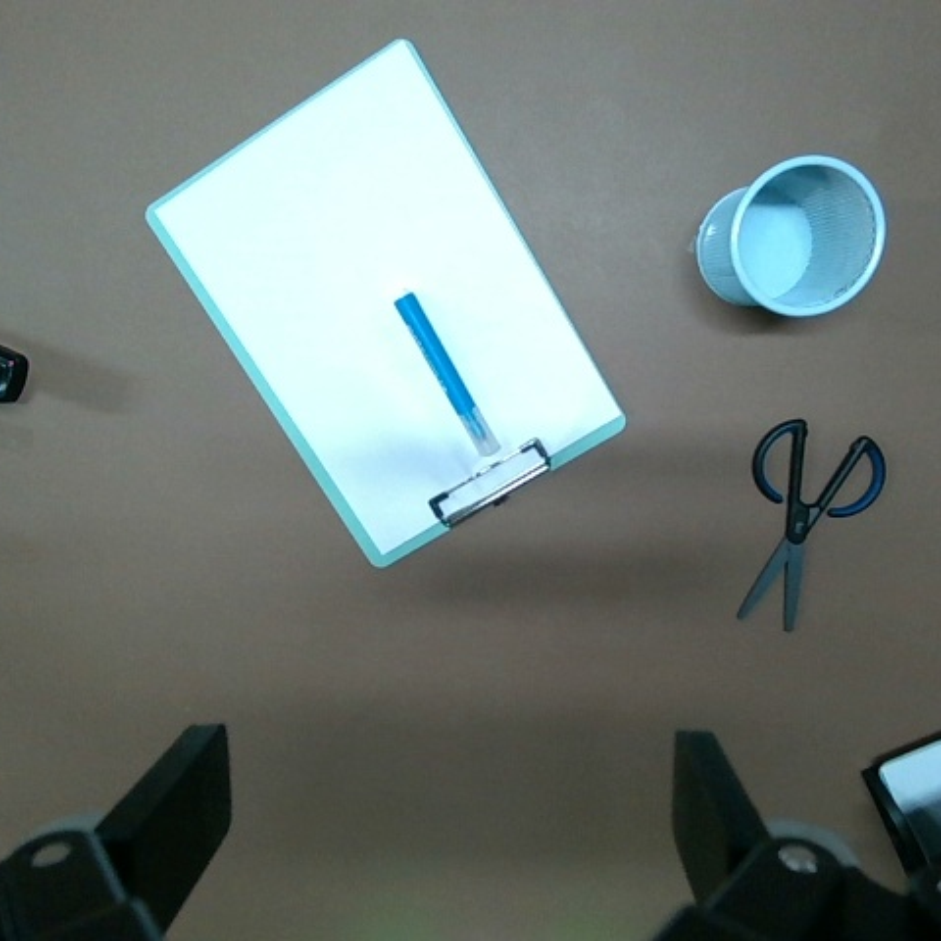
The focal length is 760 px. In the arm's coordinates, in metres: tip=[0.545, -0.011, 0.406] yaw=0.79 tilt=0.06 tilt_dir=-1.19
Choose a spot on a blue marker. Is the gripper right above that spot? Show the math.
Blue marker: pixel (410, 308)
Where the gripper would land: (502, 459)
Error right in the image ≈ -0.062 m
Error up in the image ≈ 0.108 m
Image right, in the arm's axes = (cos(yaw), sin(yaw)) = (cos(0.79), sin(0.79)) = (0.704, 0.710)
Image up, in the arm's axes = (-sin(yaw), cos(yaw)) = (-0.710, 0.704)
Move = error right × image right + error up × image up = -0.062 × (0.704, 0.710) + 0.108 × (-0.710, 0.704) = (-0.120, 0.032) m
Goal = tip + move = (0.545, -0.011) + (-0.120, 0.032) = (0.425, 0.021) m
Distance to move = √((-0.120)² + 0.032²) = 0.124 m
Lined up (within 0.02 m)? 0.124 ≥ 0.02, so no
